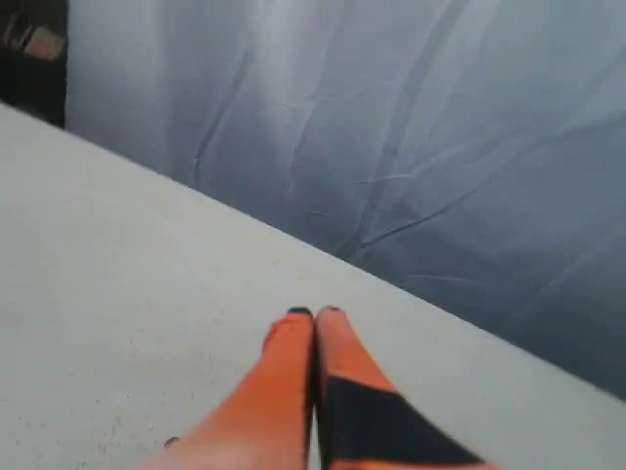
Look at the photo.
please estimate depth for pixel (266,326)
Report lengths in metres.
0.462

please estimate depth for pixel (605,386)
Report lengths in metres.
0.760

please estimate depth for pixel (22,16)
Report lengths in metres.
0.631

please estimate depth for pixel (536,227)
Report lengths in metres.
0.630

